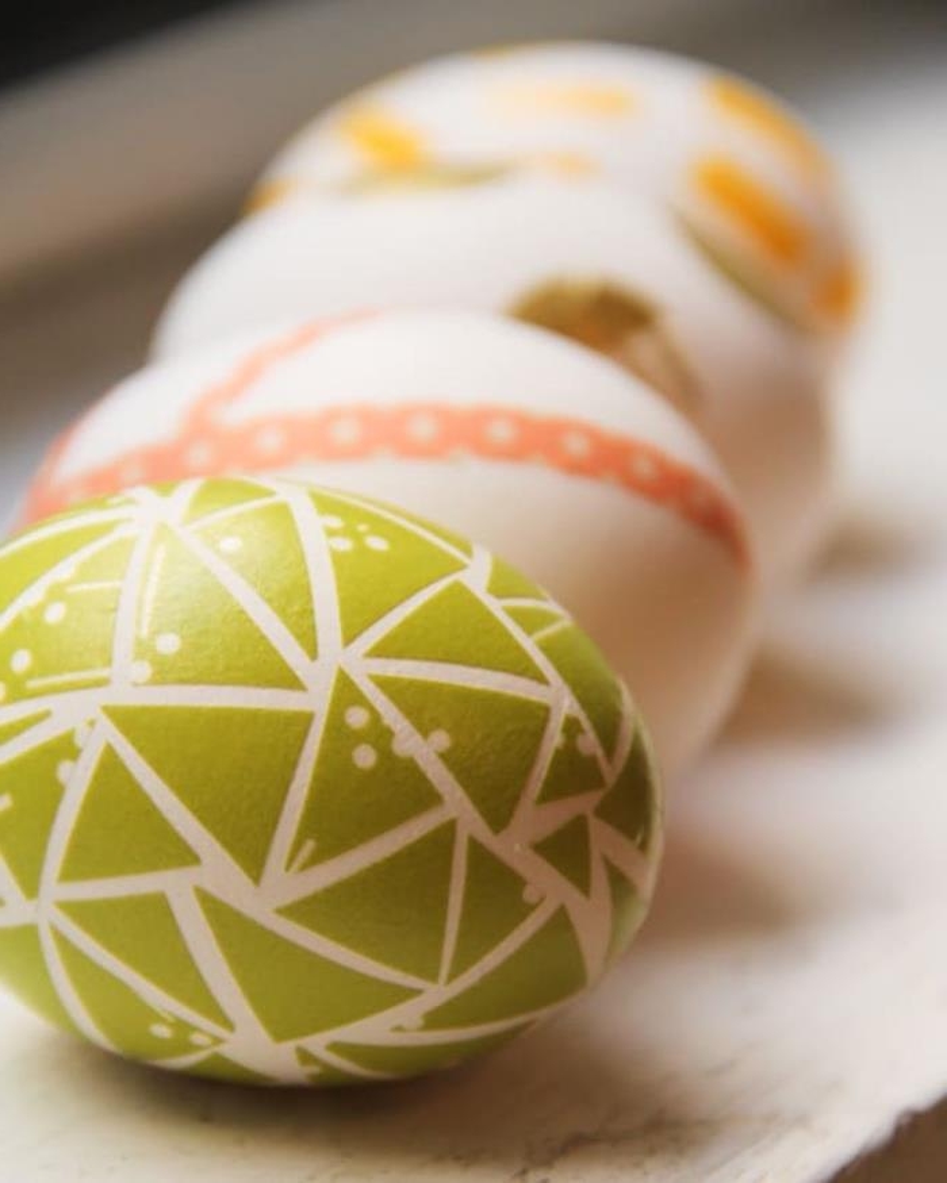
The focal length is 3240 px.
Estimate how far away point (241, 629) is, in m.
0.210
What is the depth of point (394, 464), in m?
0.236
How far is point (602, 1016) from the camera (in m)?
0.236
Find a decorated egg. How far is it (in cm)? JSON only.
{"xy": [472, 472], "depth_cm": 23.7}
